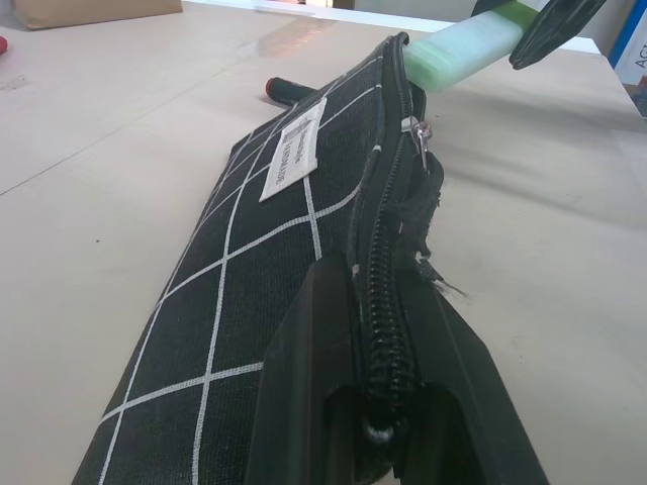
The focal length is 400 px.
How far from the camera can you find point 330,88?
18.1cm

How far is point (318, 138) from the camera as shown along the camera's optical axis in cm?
15.2

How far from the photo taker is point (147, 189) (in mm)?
245

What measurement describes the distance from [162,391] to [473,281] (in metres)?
0.140

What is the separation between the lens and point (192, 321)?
131 mm

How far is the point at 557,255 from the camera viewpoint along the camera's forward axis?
0.668 ft

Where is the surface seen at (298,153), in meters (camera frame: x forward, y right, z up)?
(0.157, -0.010, 0.035)

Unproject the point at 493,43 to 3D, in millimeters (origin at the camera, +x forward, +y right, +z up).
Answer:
(191, 81, 95)

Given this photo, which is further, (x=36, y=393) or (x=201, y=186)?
(x=201, y=186)

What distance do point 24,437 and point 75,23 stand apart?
1.971 ft

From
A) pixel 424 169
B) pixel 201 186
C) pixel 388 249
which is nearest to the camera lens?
pixel 388 249

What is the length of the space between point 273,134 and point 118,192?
11.2 cm

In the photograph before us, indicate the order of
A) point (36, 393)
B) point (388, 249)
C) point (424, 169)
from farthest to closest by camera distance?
point (36, 393) → point (424, 169) → point (388, 249)

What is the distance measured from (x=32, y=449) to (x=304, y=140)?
14.4 cm

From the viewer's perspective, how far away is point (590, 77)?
445 millimetres

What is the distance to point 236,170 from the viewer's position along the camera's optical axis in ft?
0.688

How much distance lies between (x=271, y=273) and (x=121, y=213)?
14.9 cm

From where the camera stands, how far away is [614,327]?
16.9 cm

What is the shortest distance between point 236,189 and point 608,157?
0.275 metres

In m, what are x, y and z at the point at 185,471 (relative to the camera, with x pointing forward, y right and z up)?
(0.094, -0.034, -0.055)

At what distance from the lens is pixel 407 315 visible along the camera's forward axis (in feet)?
0.221

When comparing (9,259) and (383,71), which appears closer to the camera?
(383,71)

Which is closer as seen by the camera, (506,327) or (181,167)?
(506,327)
